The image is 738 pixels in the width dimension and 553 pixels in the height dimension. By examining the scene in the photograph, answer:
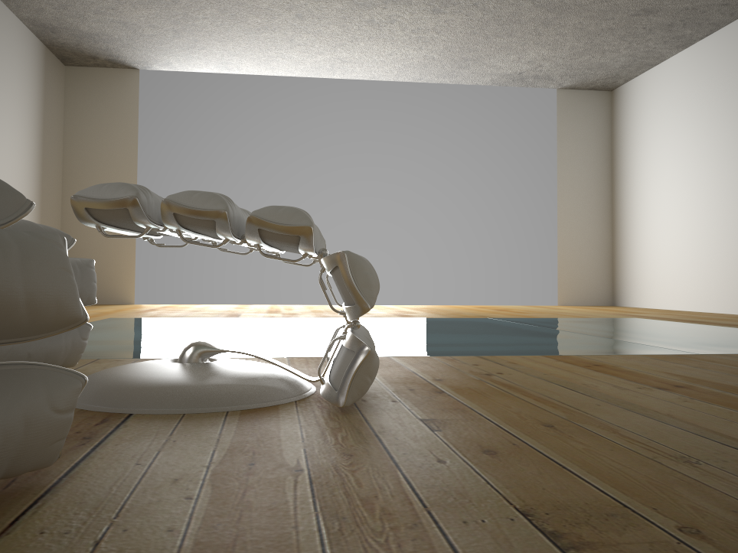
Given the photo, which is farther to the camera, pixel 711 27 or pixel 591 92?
pixel 591 92

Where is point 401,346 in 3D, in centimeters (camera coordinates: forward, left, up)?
(260, -12, -27)

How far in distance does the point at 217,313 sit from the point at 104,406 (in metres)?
4.00

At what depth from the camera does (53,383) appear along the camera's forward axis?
2.61 feet

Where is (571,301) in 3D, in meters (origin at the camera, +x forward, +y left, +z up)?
(7.61, -2.26, -0.28)

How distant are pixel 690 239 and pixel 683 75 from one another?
155 cm

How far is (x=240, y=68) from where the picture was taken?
6.95 metres

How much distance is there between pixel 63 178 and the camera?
6.89 metres

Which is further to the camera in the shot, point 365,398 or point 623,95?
point 623,95

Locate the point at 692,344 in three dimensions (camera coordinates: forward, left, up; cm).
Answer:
(276, -131, -27)

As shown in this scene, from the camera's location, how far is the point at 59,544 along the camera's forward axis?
63 centimetres

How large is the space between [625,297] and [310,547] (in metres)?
7.36

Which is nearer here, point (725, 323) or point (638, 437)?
point (638, 437)

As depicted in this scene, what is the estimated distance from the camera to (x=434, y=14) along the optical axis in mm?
5499

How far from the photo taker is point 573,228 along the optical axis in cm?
762

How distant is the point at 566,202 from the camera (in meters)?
7.61

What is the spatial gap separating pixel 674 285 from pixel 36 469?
21.6 feet

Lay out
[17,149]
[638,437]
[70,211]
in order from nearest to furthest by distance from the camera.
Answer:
[638,437] < [17,149] < [70,211]

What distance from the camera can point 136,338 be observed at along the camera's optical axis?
2.86 meters

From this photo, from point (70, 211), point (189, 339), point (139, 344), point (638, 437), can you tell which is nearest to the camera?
point (638, 437)

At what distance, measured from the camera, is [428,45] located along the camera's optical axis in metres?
6.23

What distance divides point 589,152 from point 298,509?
7568 mm

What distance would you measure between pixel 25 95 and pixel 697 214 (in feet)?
19.8
